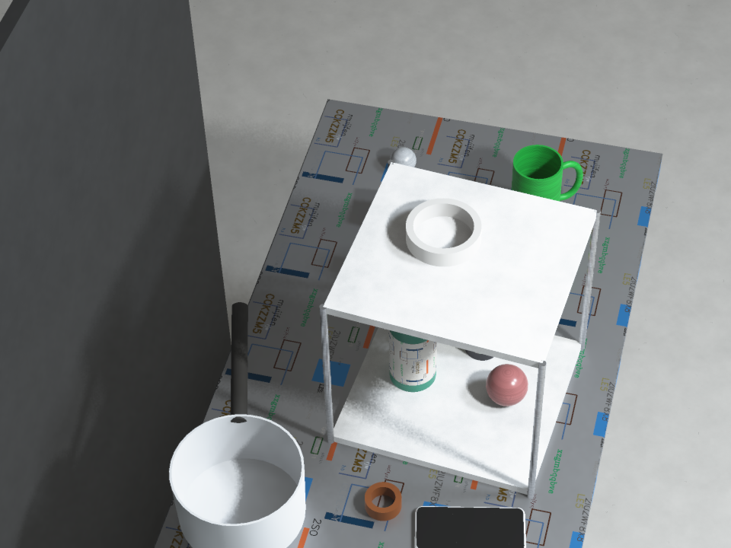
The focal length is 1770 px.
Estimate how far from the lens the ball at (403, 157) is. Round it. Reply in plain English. Approximately 2.7 meters.
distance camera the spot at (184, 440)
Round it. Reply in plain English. Roughly 2.3 meters.
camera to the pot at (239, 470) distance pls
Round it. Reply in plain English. I'd estimate 2.3 meters.
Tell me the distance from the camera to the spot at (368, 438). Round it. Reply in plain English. About 2.4 meters from the camera.
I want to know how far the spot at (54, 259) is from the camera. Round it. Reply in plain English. Roughly 2.4 meters from the viewpoint.
